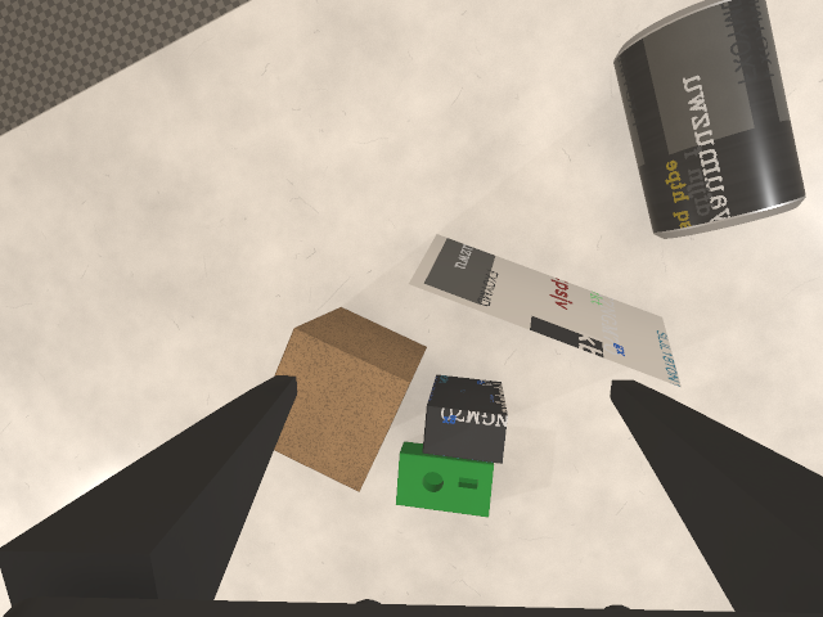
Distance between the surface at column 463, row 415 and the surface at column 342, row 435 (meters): 0.068
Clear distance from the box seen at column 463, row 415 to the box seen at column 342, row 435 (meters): 0.014
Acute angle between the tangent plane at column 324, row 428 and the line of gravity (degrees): 90
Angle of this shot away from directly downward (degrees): 10
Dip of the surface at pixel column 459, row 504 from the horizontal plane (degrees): 0
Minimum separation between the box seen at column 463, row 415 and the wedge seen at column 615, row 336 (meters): 0.048
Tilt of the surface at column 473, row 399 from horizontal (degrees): 90
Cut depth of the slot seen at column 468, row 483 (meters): 0.007
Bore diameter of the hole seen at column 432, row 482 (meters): 0.014
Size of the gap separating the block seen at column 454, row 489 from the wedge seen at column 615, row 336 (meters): 0.098
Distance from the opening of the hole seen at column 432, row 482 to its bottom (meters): 0.011
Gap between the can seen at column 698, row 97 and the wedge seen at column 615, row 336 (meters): 0.050
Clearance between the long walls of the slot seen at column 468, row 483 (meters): 0.007
